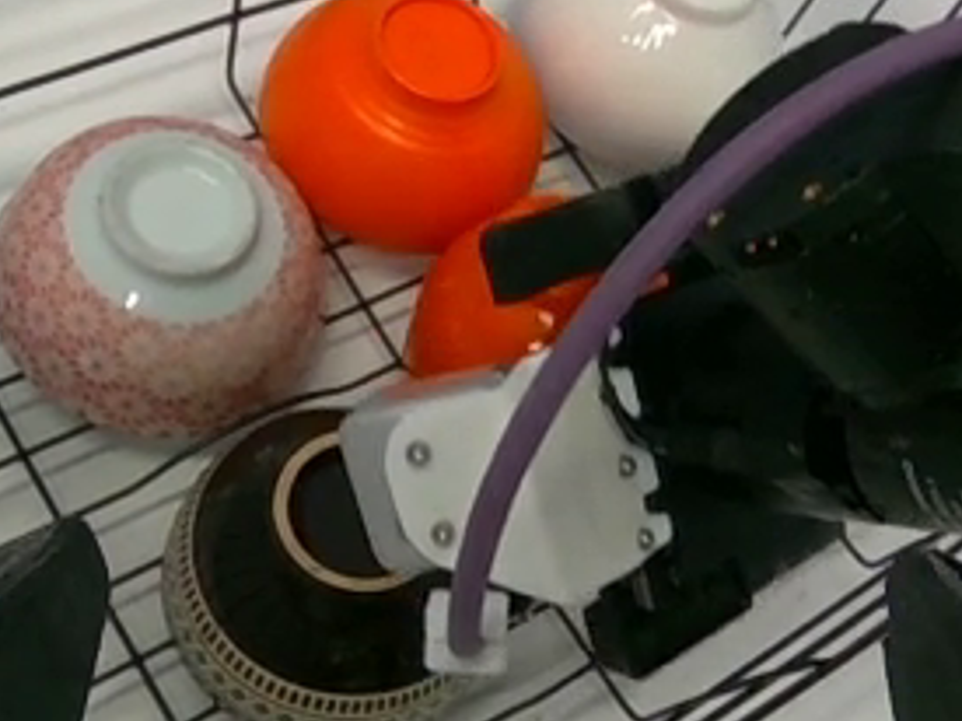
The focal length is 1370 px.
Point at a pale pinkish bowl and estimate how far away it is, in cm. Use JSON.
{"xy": [155, 260], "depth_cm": 42.9}
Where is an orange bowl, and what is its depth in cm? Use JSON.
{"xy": [397, 92], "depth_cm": 48.5}
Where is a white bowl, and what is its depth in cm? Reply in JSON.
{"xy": [638, 15], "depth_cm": 52.9}
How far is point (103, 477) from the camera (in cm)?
46.4
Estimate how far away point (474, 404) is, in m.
0.314
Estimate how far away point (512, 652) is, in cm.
49.3
